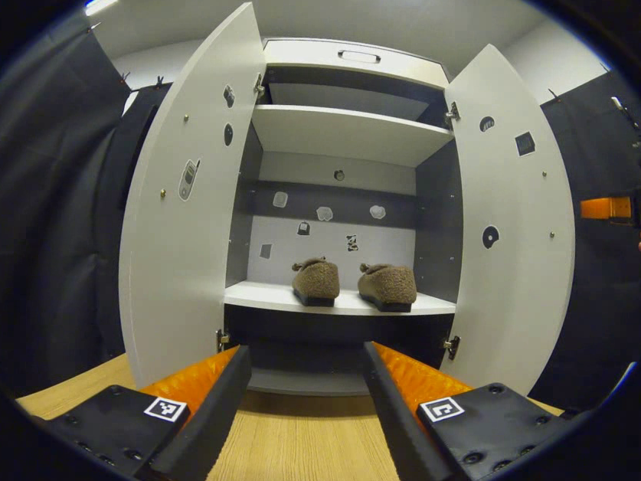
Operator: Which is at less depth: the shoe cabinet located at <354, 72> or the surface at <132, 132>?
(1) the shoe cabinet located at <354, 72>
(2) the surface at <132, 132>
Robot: (1) the shoe cabinet located at <354, 72>
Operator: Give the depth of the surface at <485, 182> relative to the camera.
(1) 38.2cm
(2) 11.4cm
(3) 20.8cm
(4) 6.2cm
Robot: (1) 38.2cm
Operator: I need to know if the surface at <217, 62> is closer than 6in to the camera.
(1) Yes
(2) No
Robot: (2) No
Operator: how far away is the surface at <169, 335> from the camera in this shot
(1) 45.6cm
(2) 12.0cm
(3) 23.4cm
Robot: (3) 23.4cm
